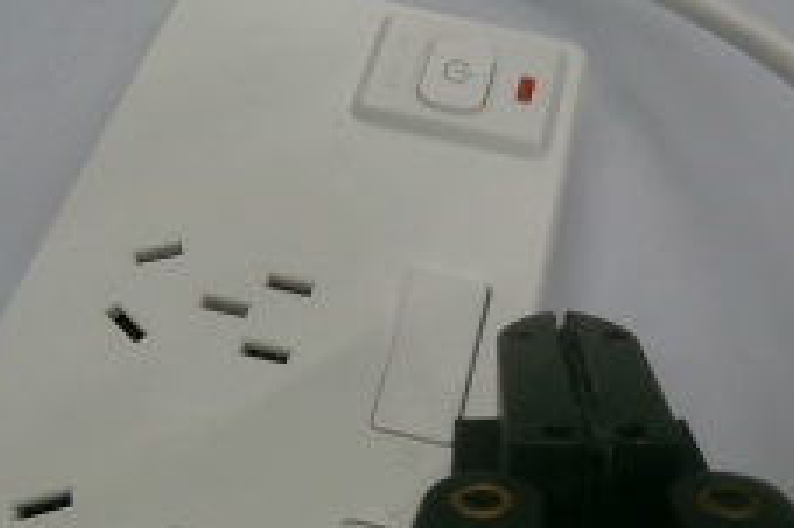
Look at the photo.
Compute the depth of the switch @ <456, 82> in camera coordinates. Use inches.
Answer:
Its depth is about 5.8 in.
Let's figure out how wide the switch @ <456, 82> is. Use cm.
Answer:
1.2 cm or so.
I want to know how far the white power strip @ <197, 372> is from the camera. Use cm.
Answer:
Looks like 12.0 cm.
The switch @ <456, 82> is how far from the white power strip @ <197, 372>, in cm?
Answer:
Close to 7.3 cm.
